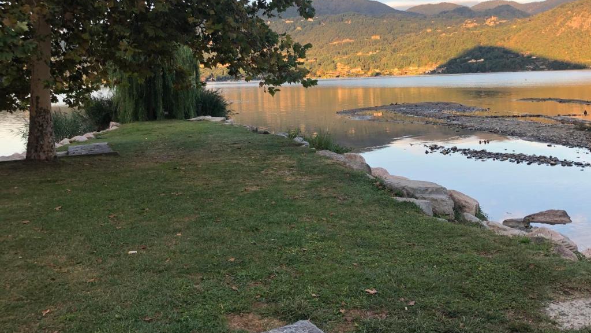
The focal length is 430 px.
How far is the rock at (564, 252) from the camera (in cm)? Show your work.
Edges: (553, 246), (577, 260)
Physical size ≈ 35.8 cm
Size in pixels = √((577 − 553)² + (260 − 246)²) = 28 px
Distance from the camera = focal length × physical size ÷ size in pixels = 430 × 35.8 ÷ 28 = 549.8 cm
